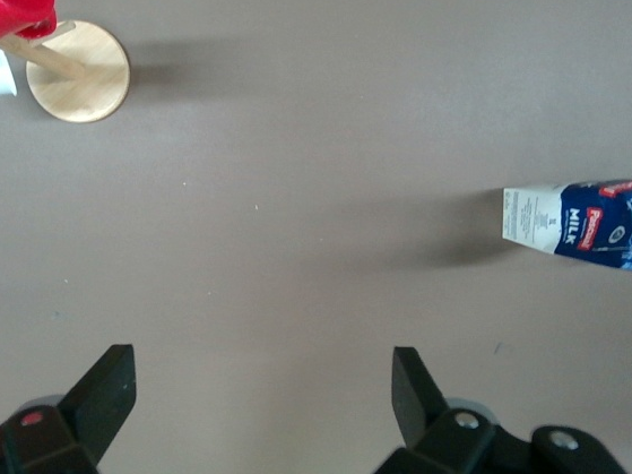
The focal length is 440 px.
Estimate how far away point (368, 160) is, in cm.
59.1
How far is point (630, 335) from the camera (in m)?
0.643
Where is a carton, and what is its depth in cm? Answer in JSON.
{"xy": [580, 225], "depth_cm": 47.6}
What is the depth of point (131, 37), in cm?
55.7
